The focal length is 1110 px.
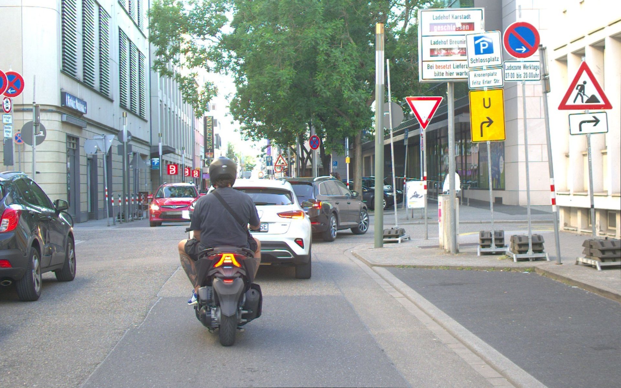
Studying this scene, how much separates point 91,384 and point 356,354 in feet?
8.07

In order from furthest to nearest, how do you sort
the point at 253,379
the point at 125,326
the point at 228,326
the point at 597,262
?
1. the point at 597,262
2. the point at 125,326
3. the point at 228,326
4. the point at 253,379

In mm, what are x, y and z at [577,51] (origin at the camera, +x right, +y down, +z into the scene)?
(5764, -2945, 23773)

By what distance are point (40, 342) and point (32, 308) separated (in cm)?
309

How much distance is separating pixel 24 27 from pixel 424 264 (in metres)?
24.6

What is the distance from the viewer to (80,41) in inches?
1684

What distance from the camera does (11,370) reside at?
8957 mm

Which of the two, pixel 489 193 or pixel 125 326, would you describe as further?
pixel 489 193

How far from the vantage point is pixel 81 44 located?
42783mm

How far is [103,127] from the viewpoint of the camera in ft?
158

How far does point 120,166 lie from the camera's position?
5424 centimetres

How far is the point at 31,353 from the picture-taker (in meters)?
9.62

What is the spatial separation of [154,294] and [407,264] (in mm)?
5251

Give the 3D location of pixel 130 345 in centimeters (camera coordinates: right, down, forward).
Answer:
(-163, 141, 1013)

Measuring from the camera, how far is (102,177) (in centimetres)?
4919

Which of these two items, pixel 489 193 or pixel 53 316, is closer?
pixel 53 316

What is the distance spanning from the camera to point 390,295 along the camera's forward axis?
14.4 m

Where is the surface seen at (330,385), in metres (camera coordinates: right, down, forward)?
(0.16, 1.45, 8.29)

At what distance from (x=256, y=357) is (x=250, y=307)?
0.52m

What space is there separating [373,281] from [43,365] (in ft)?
25.6

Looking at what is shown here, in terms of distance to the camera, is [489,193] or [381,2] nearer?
[381,2]

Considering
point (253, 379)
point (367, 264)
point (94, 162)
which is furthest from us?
point (94, 162)

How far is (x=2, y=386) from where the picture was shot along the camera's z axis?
8169 millimetres
